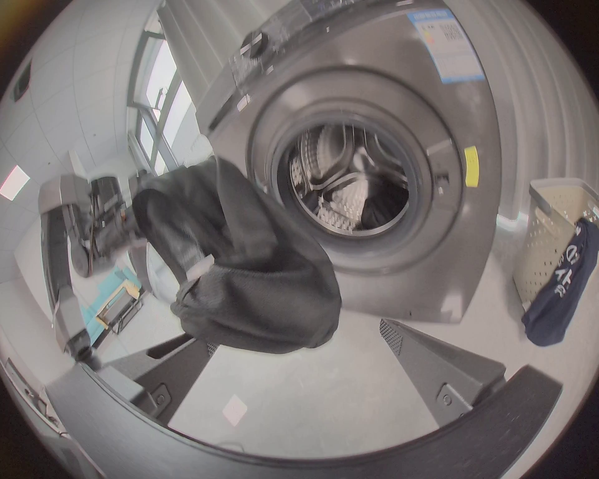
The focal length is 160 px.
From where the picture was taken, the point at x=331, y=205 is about 67 cm away.
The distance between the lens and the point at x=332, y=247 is 42 cm.
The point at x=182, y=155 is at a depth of 181 cm.
